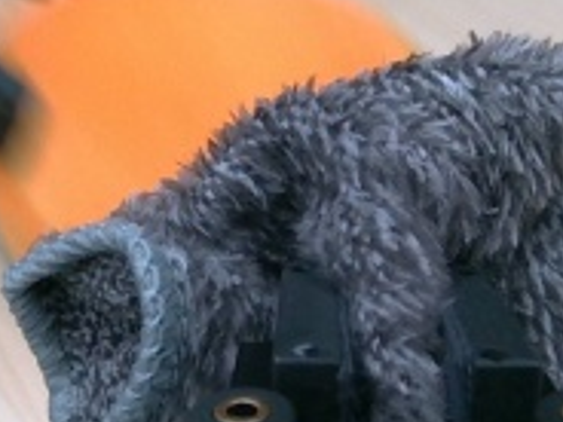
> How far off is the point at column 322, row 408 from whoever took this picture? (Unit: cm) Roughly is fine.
Approx. 7 cm
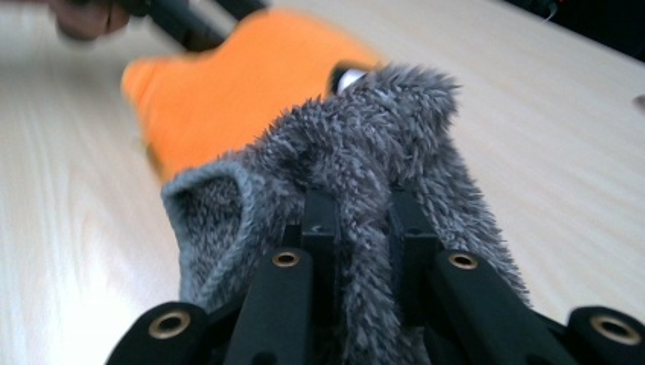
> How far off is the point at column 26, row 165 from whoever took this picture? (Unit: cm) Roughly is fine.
Approx. 20 cm
